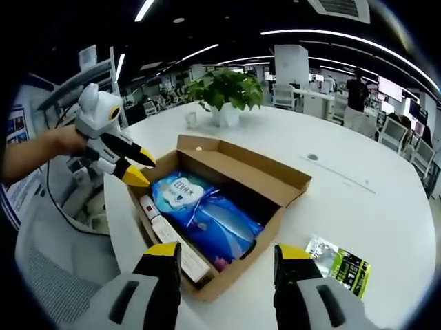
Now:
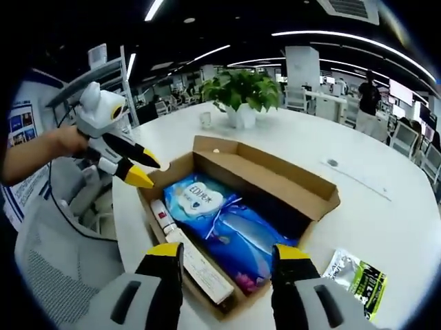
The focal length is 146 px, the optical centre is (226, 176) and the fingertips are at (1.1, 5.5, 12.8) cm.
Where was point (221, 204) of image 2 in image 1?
[201, 196]
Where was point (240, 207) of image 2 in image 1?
[217, 197]
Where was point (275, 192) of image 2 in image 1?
[249, 183]
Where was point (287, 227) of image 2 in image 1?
[259, 214]
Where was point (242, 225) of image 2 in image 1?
[219, 213]
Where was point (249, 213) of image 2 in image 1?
[224, 202]
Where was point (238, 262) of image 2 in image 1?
[214, 245]
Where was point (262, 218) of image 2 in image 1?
[236, 206]
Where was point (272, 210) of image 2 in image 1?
[245, 199]
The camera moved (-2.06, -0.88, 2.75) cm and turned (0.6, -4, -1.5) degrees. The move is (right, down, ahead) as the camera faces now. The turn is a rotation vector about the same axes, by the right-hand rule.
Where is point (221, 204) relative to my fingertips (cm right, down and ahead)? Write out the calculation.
Match in image 1: (201, 196)
Lens distortion: small
Without the rotation = (201, 196) rotated by (-0.6, 4, 1.5) degrees = (211, 197)
Disparity in x = 211 - 221 = -10 px
Pixels from centre = 211 - 226 = -15 px
Depth = (focal length * move right - pixels from centre * move ahead) / disparity = (146 * (-2.06) - (-15) * 2.75) / (-10) = (-300.76 - (-41.25)) / (-10) = -259.51 / (-10) = 26.0 cm
Right of the camera = (x - centre x) * depth / focal length = (221 - 226) * 26.0 / 146 = -0.9 cm
Down from the camera = (y - centre y) * depth / focal length = (204 - 176) * 26.0 / 146 = 5.0 cm
Offset = (right, down, depth) - fingertips = (-0.9, 5.0, 26.0) - (1.1, 5.5, 12.8) = (-2.0, -0.5, 13.2) cm
If I closed now, would that point be between the fingertips? no
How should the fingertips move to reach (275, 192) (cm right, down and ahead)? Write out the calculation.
Match in image 1: (249, 183)
Lens distortion: too large to triangulate
Depth: about 20.9 cm
Right of the camera: about 7.3 cm
Down from the camera: about 2.3 cm
Offset = (right, down, depth) - fingertips = (7.3, 2.3, 20.9) - (1.1, 5.5, 12.8) = (6.2, -3.2, 8.1) cm
If I closed now, would that point be between the fingertips? no
